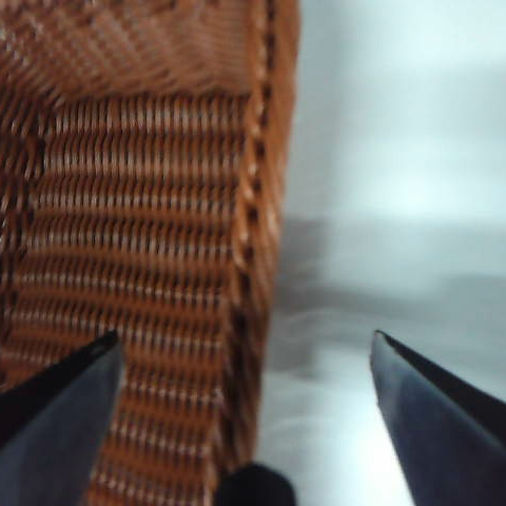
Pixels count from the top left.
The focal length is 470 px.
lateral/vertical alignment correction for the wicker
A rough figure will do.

left 78 mm; up 35 mm

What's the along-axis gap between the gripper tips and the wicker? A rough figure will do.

135 mm

